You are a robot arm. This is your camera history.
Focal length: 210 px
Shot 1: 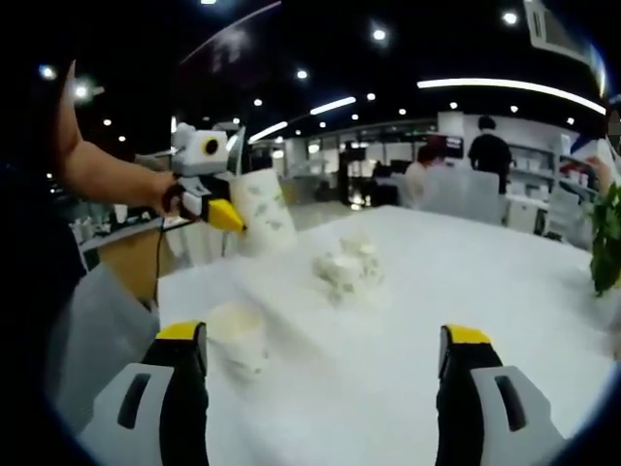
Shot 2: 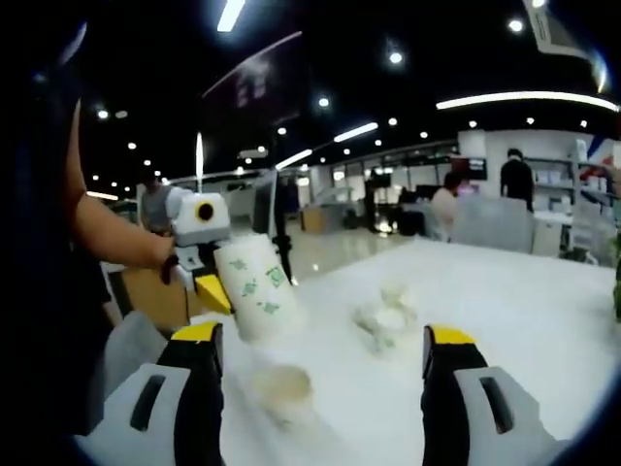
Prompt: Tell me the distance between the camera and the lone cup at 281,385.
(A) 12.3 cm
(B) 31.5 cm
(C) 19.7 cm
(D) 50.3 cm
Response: (C) 19.7 cm

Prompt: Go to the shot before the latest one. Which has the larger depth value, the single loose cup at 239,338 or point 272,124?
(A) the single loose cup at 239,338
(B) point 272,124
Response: (B) point 272,124

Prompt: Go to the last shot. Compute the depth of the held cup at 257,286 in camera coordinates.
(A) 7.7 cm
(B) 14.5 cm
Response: (B) 14.5 cm

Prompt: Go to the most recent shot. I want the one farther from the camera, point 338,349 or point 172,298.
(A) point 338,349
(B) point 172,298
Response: (B) point 172,298

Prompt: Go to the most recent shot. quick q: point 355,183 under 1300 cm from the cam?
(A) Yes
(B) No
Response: (A) Yes

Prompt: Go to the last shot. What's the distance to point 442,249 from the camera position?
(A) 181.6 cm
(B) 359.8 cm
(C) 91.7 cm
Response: (C) 91.7 cm

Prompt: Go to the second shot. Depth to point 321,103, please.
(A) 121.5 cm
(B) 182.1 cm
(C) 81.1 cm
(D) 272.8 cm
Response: (D) 272.8 cm

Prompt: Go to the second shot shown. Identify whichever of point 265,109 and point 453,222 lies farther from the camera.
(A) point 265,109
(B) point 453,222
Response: (B) point 453,222

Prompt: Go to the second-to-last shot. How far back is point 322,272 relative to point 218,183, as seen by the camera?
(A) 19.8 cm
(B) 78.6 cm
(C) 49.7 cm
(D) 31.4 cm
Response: (A) 19.8 cm

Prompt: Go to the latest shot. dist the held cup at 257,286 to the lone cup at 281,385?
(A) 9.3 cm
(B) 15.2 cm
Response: (B) 15.2 cm

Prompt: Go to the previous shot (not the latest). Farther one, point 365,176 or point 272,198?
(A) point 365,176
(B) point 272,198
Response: (A) point 365,176

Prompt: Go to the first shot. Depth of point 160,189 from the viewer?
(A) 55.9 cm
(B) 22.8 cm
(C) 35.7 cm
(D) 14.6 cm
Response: (B) 22.8 cm

